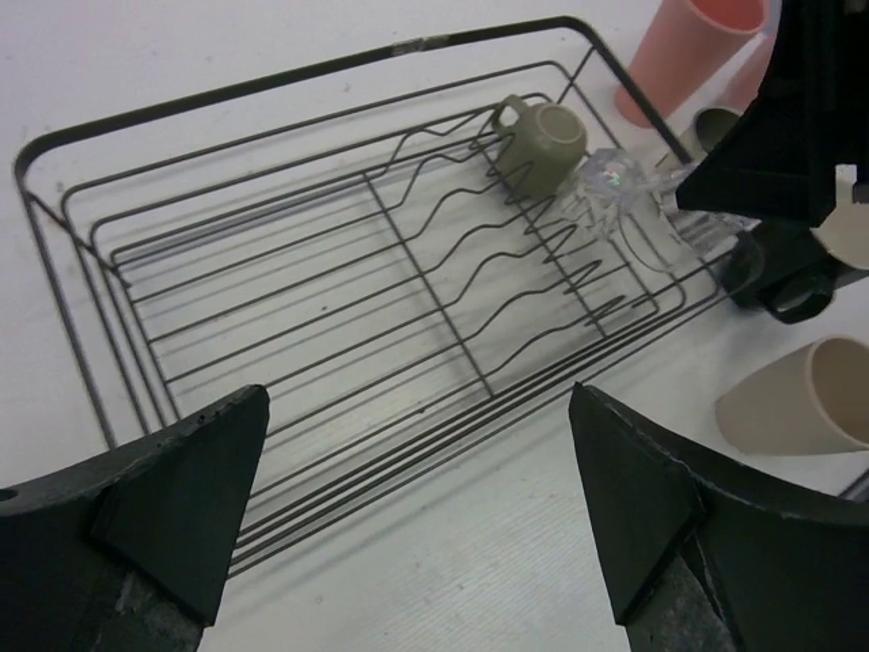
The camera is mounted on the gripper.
Input: Which direction in the picture, right or left, would the tan cup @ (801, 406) travel if it were pushed directly away from the gripper?
Output: Right.
Input: In photo terms, if a rope tied to the tan cup is pulled rightwards, does the tan cup move toward the centre or away from the centre?
Output: Away from the centre.
